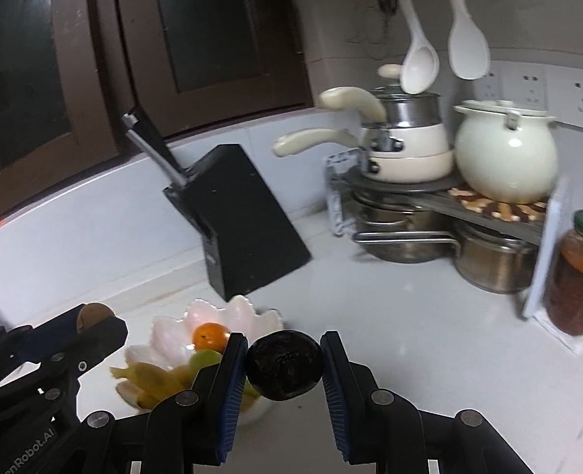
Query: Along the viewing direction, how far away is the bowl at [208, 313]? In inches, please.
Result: 14.4 inches.
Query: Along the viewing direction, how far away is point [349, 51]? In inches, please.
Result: 20.5 inches.
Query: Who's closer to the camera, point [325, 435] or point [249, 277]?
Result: Point [325, 435].
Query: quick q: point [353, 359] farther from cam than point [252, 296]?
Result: No.
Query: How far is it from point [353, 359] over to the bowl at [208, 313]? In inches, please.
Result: 7.5 inches.
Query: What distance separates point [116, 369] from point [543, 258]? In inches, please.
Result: 18.5 inches.
